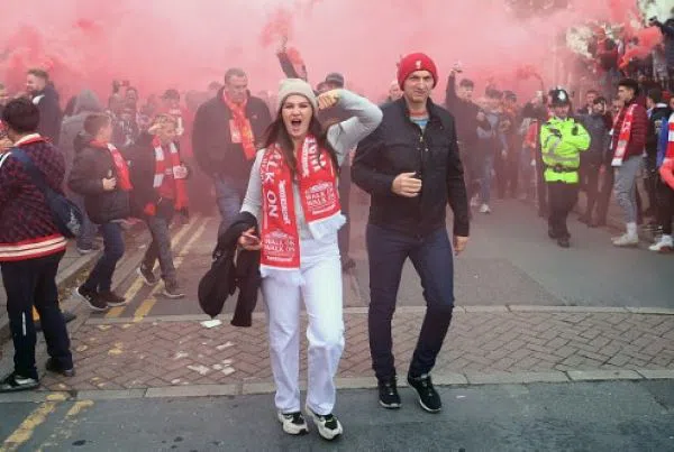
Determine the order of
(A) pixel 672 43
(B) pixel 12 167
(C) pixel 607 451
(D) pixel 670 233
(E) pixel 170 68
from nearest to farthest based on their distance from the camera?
1. (C) pixel 607 451
2. (B) pixel 12 167
3. (D) pixel 670 233
4. (A) pixel 672 43
5. (E) pixel 170 68

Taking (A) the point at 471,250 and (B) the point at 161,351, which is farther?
(A) the point at 471,250

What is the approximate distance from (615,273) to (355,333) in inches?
137

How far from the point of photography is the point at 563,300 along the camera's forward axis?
20.7 feet

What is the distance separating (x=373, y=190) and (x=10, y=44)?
51.2 feet

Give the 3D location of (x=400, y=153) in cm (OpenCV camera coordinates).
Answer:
(37, -42, 389)

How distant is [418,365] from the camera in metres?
4.09

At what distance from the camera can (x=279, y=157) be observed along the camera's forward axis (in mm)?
3576

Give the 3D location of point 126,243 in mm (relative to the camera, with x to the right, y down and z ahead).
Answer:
(-2757, 235, 8750)

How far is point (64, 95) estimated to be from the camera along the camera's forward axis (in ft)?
55.4

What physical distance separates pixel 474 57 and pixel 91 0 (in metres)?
9.90

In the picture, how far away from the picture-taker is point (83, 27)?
1716 centimetres

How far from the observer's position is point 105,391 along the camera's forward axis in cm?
440

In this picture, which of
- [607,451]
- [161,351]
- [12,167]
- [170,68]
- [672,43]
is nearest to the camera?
[607,451]

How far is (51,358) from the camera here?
15.5ft

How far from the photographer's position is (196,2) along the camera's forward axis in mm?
18141

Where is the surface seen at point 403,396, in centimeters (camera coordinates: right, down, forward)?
(43, 109, 427)

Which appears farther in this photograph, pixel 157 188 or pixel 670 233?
pixel 670 233

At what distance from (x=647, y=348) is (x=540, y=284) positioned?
1.84m

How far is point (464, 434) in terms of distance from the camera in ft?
12.4

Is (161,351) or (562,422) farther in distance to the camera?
(161,351)

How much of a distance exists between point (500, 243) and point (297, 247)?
5.84 m

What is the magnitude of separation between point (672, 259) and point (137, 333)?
6124 mm
